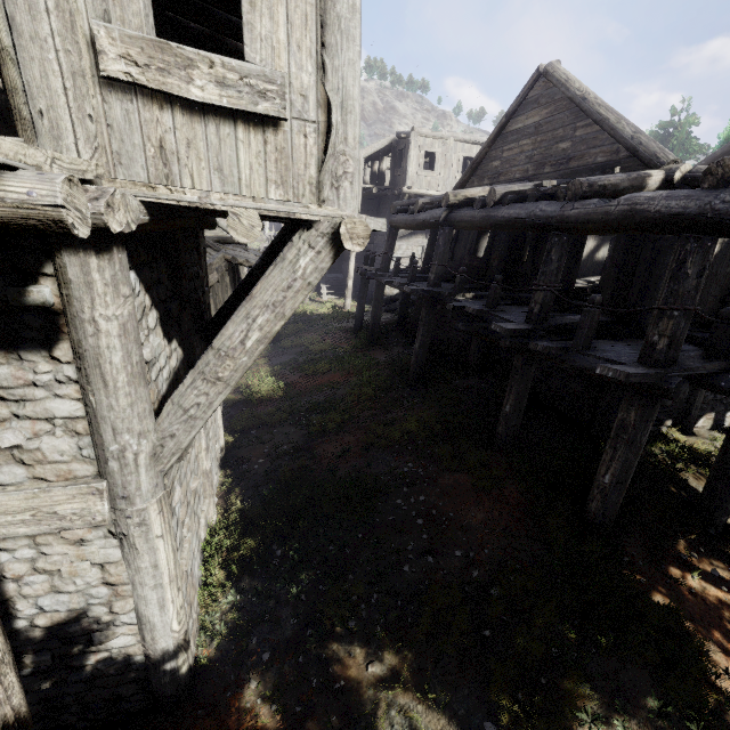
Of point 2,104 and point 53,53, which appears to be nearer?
point 53,53

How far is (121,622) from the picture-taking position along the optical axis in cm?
419

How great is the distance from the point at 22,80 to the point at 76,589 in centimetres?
461

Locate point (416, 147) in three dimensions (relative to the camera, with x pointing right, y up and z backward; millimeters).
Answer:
(2819, 11804, -19828)

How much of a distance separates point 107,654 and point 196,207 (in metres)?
5.15

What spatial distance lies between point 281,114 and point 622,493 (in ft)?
22.0

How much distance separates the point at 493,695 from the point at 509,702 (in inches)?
6.7

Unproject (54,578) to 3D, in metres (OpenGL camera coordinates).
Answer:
(-3.23, -2.23, -3.80)

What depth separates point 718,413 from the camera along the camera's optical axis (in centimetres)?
912

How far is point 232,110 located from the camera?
302 cm

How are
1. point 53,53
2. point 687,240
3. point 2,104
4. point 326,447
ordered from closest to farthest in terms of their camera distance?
point 53,53
point 687,240
point 2,104
point 326,447

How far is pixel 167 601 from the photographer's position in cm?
424

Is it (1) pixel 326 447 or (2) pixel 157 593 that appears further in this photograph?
(1) pixel 326 447

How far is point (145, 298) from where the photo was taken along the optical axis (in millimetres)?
4180

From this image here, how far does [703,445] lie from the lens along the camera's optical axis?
858 centimetres

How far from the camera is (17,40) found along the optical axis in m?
2.41

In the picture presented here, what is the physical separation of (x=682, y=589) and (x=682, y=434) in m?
4.87

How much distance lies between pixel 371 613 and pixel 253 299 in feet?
15.6

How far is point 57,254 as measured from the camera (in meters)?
2.92

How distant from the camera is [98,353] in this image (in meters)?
3.19

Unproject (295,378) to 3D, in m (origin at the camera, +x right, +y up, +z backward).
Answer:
(-2.62, -0.50, -13.88)

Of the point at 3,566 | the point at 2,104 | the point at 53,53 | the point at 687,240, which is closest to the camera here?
the point at 53,53

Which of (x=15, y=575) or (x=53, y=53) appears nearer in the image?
(x=53, y=53)
